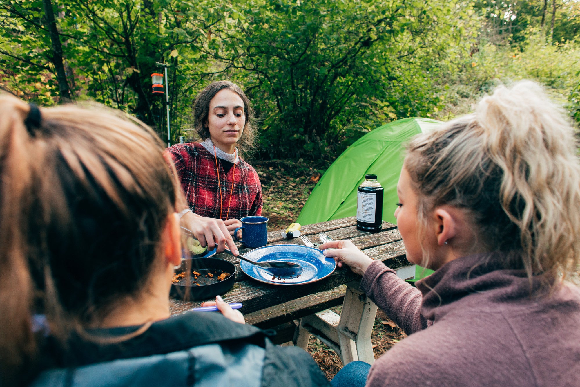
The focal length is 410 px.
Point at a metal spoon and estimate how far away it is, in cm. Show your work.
Location: (266, 265)
Edge pixels: (181, 227), (300, 273)
Size in the image = sqrt((300 - 181)^2 + (273 - 227)^2) = 128 px
True size ≈ 32.9 cm
Depth = focal length * true size / size in the image = 410 * 32.9 / 128 = 105.4 cm
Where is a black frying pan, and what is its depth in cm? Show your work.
Location: (204, 282)
Edge pixels: (171, 288), (235, 269)
Size in the image = sqrt((235 - 171)^2 + (288 - 269)^2) = 67 px
True size ≈ 15.2 cm
Depth = focal length * true size / size in the image = 410 * 15.2 / 67 = 93.0 cm
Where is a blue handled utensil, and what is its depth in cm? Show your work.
Location: (215, 308)
Edge pixels: (189, 310), (242, 305)
Size in the image = sqrt((242 - 189)^2 + (310 - 305)^2) = 53 px
True size ≈ 11.3 cm
Depth = focal length * true size / size in the image = 410 * 11.3 / 53 = 87.4 cm
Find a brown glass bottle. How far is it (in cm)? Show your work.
Location: (370, 205)
Edge pixels: (369, 230), (370, 174)
Size in the image = sqrt((370 - 369)^2 + (230 - 174)^2) = 56 px
True size ≈ 19.2 cm
Depth = focal length * true size / size in the image = 410 * 19.2 / 56 = 140.6 cm
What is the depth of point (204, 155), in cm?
168.6
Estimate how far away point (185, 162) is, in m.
1.642
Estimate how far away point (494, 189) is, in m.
0.658
